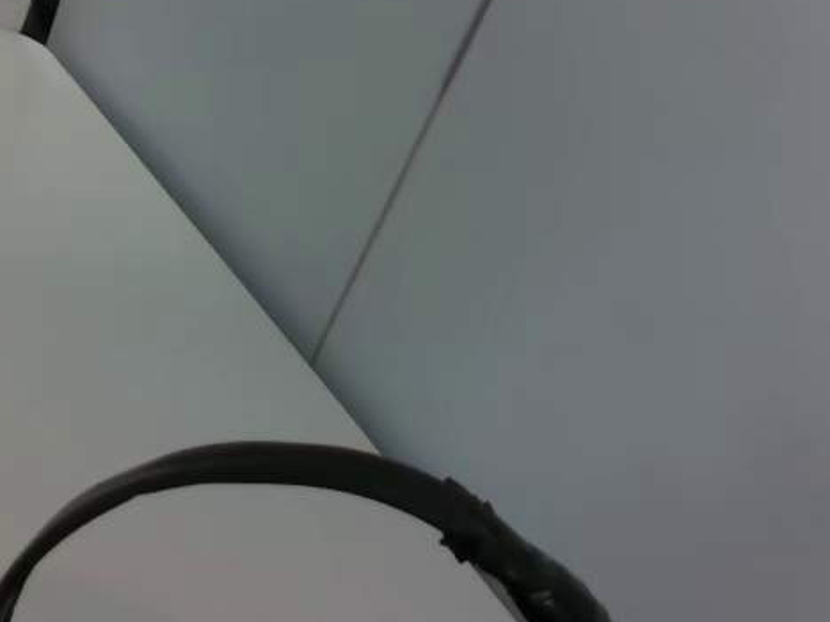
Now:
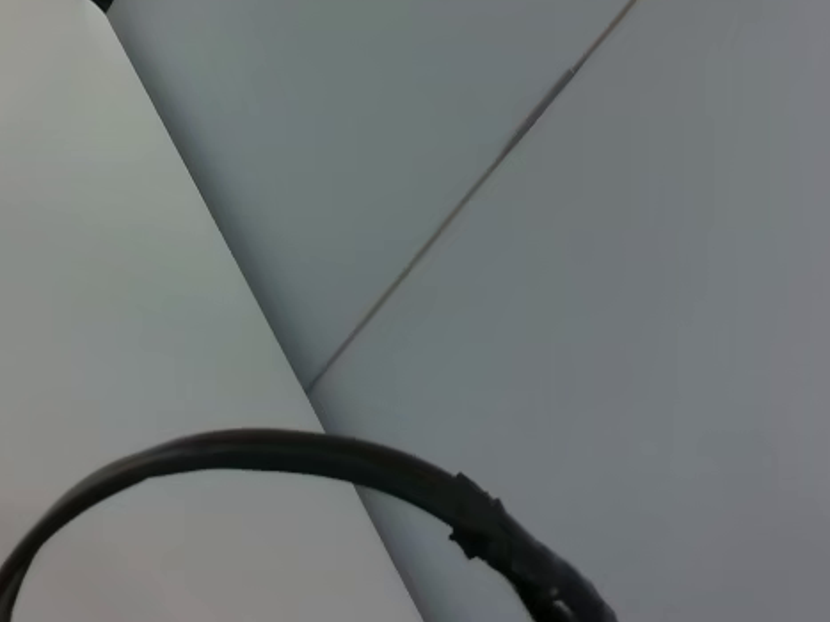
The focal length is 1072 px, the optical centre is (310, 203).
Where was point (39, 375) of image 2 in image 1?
[36, 400]
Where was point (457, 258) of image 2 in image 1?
[421, 203]
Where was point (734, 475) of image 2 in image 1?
[716, 347]
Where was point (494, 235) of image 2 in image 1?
[450, 173]
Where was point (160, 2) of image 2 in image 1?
[97, 25]
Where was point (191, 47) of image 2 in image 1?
[134, 61]
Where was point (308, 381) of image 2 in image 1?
[310, 355]
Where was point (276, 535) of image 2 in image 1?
[298, 504]
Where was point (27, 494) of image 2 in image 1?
[42, 513]
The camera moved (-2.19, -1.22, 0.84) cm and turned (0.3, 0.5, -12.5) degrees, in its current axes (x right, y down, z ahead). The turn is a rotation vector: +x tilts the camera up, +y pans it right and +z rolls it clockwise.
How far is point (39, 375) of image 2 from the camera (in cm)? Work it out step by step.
Same point in image 1: (36, 400)
Lens distortion: small
With the camera's turn undone = (36, 400) rotated by (-0.3, -0.5, 12.5) degrees = (-11, 341)
Parallax in x = -11 − 39 = -50 px
Pixels from centre = -11 − 310 = -321 px
Depth = (focal length × move right − pixels from centre × move ahead) ÷ parallax = (1072 × (-2.19) − (-321) × 0.84) ÷ (-50) = (-2347.68 − (-269.64)) ÷ (-50) = -2078.04 ÷ (-50) = 41.6 cm
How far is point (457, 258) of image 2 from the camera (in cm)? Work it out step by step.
Same point in image 1: (421, 203)
Lens distortion: small
With the camera's turn undone = (421, 203) rotated by (-0.3, -0.5, 12.5) degrees = (408, 232)
Parallax in x = 408 − 457 = -49 px
Pixels from centre = 408 − 310 = 98 px
Depth = (focal length × move right − pixels from centre × move ahead) ÷ parallax = (1072 × (-2.19) − 98 × 0.84) ÷ (-49) = (-2347.68 − 82.32) ÷ (-49) = -2430 ÷ (-49) = 49.6 cm
